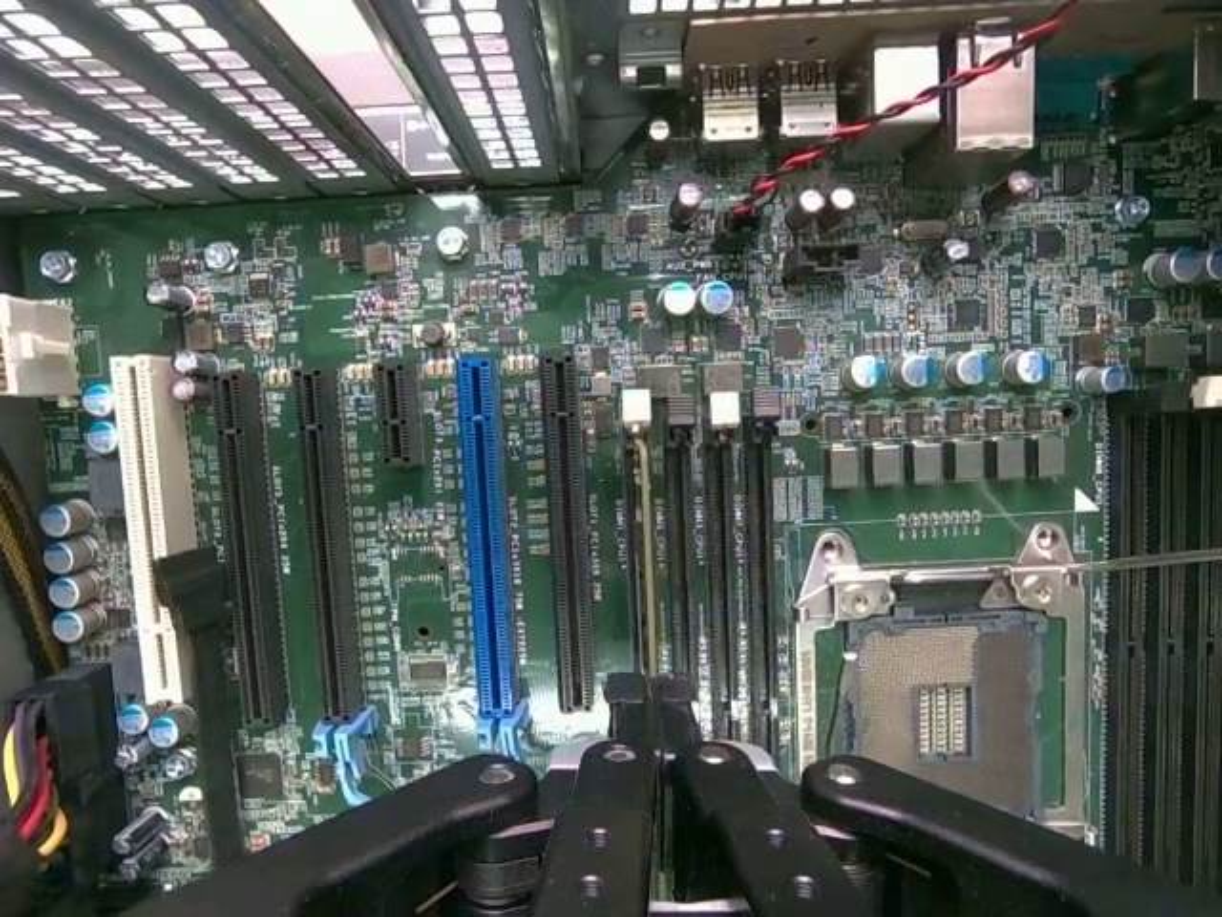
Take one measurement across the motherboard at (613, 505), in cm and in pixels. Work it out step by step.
Actual size ≈ 26.6 cm
Opposite edges: (92, 530), (1108, 482)
Size in the image = √((1108 − 92)² + (530 − 482)²) = 1017 px
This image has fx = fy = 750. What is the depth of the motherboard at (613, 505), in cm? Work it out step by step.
Depth = focal length × actual size ÷ size in the image = 750 × 26.6 ÷ 1017 = 19.6 cm
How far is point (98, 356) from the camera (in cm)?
19.1
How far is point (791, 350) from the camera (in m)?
0.190
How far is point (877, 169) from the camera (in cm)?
18.7
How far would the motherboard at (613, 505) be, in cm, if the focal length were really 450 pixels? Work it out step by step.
Depth = focal length × actual size ÷ size in the image = 450 × 26.6 ÷ 1017 = 11.8 cm
